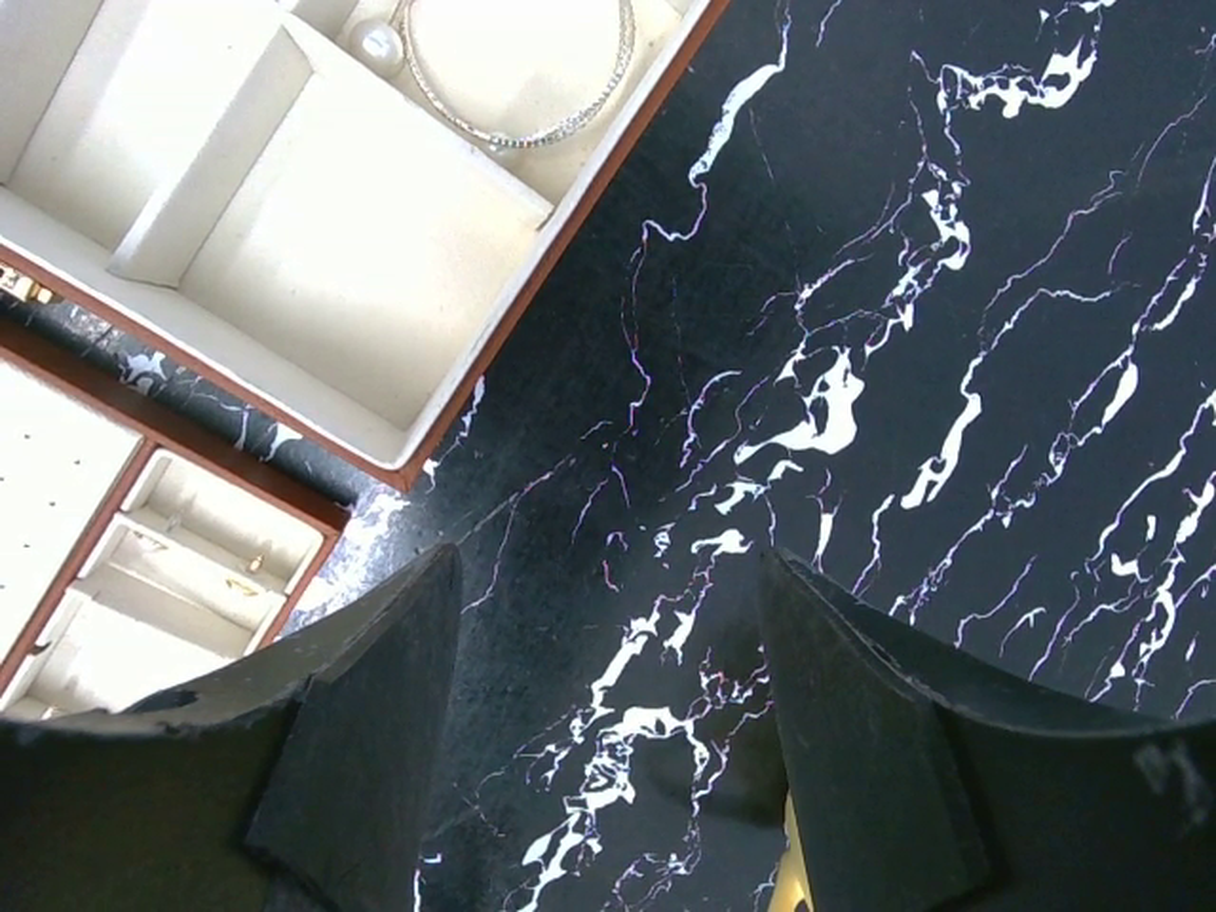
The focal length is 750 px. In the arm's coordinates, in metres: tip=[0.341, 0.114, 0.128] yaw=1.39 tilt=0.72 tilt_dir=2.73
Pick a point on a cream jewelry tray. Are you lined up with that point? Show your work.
Cream jewelry tray: pixel (268, 208)
Spot straight below the gripper: (544, 464)
Offset right in the image ≈ -0.082 m
Offset up in the image ≈ 0.084 m
Image right, in the arm's axes = (cos(yaw), sin(yaw)) = (cos(1.39), sin(1.39)) = (0.180, 0.984)
Image up, in the arm's axes = (-sin(yaw), cos(yaw)) = (-0.984, 0.180)
Move = offset right · image right + offset up · image up = -0.082 · (0.180, 0.984) + 0.084 · (-0.984, 0.180) = (-0.097, -0.066) m
New position = tip + move = (0.341, 0.114) + (-0.097, -0.066) = (0.244, 0.048) m
Distance to move = √((-0.097)² + (-0.066)²) = 0.117 m
Lined up (within 0.02 m)? 0.117 ≥ 0.02, so no
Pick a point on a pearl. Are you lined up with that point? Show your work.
Pearl: pixel (373, 42)
Spot straight below the gripper: (544, 464)
Offset right in the image ≈ -0.049 m
Offset up in the image ≈ 0.127 m
Image right, in the arm's axes = (cos(yaw), sin(yaw)) = (cos(1.39), sin(1.39)) = (0.180, 0.984)
Image up, in the arm's axes = (-sin(yaw), cos(yaw)) = (-0.984, 0.180)
Move = offset right · image right + offset up · image up = -0.049 · (0.180, 0.984) + 0.127 · (-0.984, 0.180) = (-0.134, -0.025) m
New position = tip + move = (0.341, 0.114) + (-0.134, -0.025) = (0.207, 0.089) m
Distance to move = √((-0.134)² + (-0.025)²) = 0.136 m
Lined up (within 0.02 m)? 0.136 ≥ 0.02, so no
